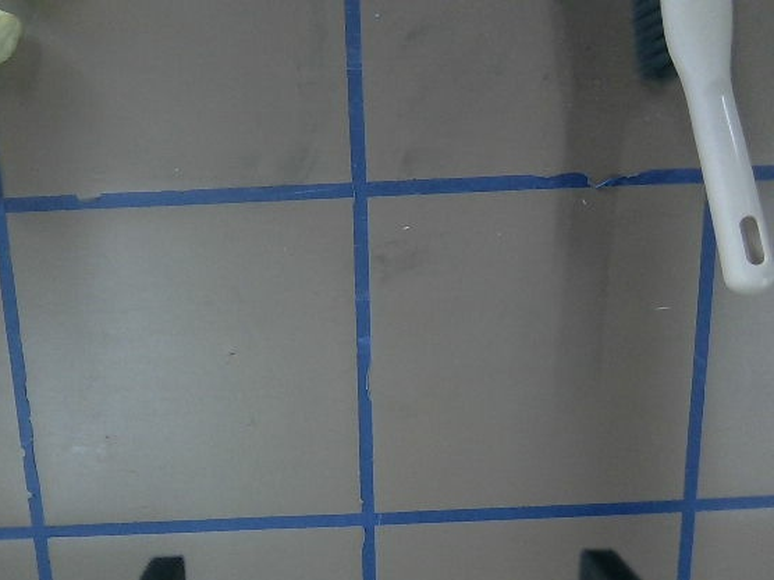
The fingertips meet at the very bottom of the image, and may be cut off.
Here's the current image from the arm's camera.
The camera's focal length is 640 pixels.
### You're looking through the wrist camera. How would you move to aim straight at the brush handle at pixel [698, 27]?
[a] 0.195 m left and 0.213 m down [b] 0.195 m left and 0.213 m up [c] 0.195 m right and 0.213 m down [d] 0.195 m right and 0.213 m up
[d] 0.195 m right and 0.213 m up

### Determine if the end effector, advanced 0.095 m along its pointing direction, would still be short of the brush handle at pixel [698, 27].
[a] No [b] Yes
[b] Yes

